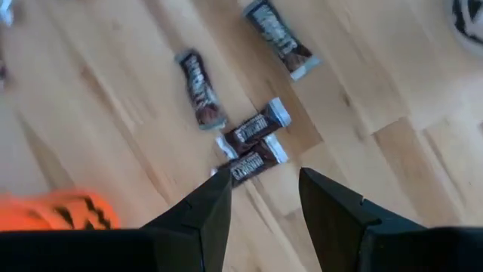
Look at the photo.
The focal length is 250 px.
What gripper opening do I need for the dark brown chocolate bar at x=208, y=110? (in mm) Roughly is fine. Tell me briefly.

Around 25 millimetres across.

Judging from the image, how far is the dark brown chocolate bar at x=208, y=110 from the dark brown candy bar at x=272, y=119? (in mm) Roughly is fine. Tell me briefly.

The distance is about 66 millimetres.

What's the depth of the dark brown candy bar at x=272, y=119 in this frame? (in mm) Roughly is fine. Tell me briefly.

Close to 242 millimetres.

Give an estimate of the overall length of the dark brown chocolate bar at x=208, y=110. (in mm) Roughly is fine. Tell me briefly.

Roughly 86 millimetres at its longest.

